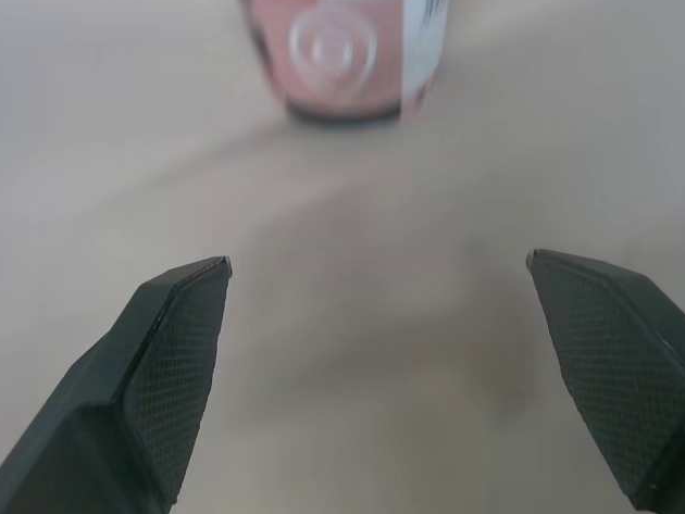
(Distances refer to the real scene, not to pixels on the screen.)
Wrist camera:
The Euclidean distance from the spot at pixel (174, 460) to the spot at pixel (446, 270) measures 8.4 cm.
The Euclidean distance from the spot at pixel (671, 415) to the spot at pixel (376, 314) measures 7.0 cm.
The Euclidean distance from the spot at pixel (211, 163) to the spot at pixel (646, 493) measures 14.1 cm.
The z-distance from the camera to the spot at pixel (646, 493) is 6.3 cm.
Of the spot at pixel (671, 415) and the spot at pixel (211, 163), nearest the camera position is the spot at pixel (671, 415).
The depth at the spot at pixel (545, 302) is 9.7 cm.
